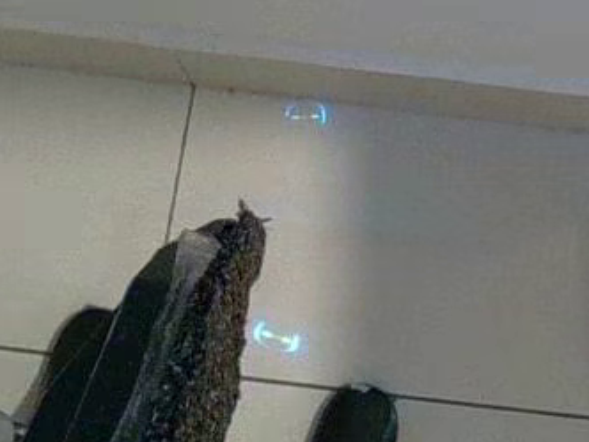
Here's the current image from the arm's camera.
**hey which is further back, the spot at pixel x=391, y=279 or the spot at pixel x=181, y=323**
the spot at pixel x=391, y=279

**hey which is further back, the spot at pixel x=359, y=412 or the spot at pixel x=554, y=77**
the spot at pixel x=359, y=412

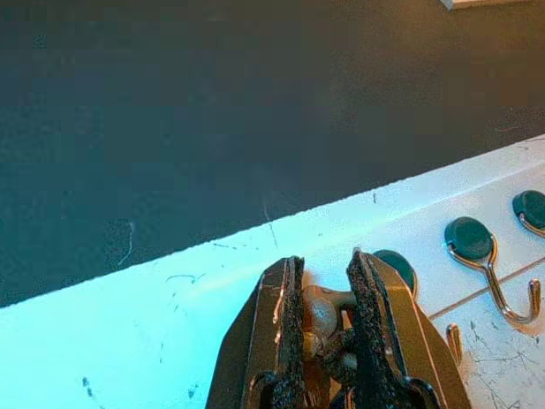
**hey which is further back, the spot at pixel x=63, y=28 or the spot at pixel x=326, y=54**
the spot at pixel x=326, y=54

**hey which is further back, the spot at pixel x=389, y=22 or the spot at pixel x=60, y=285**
the spot at pixel x=389, y=22

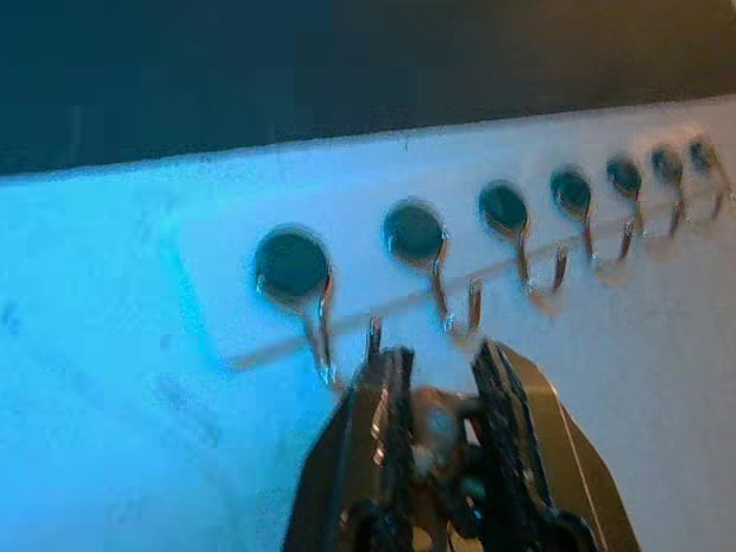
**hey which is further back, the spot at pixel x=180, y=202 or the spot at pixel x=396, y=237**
the spot at pixel x=396, y=237

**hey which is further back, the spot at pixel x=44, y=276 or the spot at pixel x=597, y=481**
the spot at pixel x=44, y=276

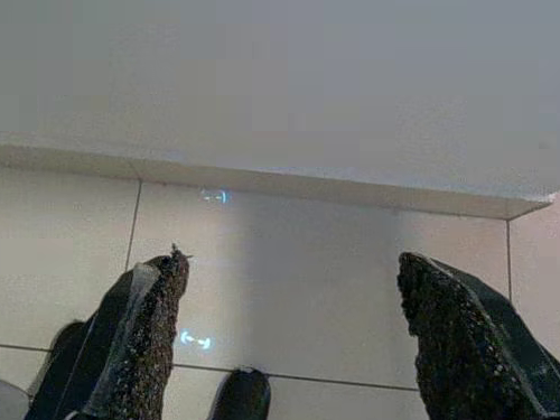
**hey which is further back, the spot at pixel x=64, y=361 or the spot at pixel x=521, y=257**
the spot at pixel x=521, y=257

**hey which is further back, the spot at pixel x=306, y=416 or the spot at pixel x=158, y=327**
the spot at pixel x=306, y=416

